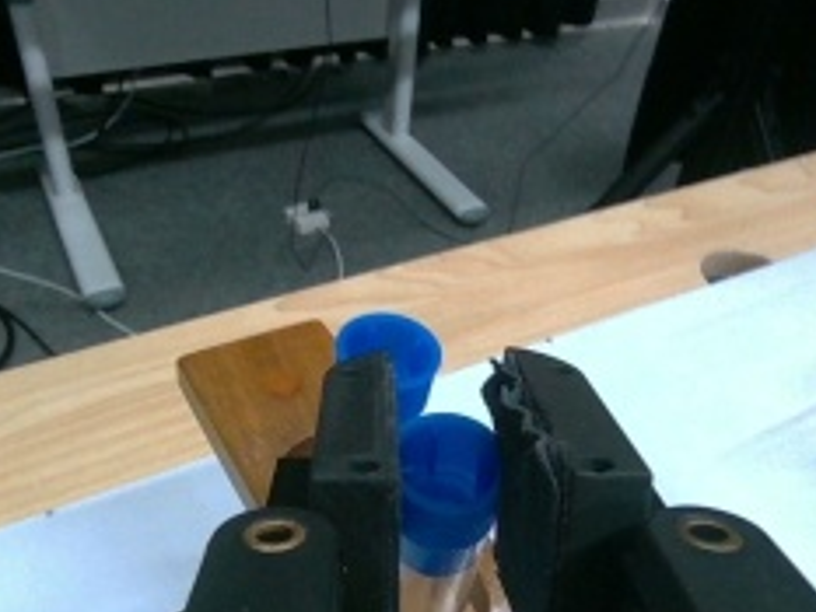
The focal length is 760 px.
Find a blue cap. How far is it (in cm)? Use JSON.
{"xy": [450, 449], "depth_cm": 9.1}
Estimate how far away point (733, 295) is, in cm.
34.8
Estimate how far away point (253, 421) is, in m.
0.156
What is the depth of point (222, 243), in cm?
146.5
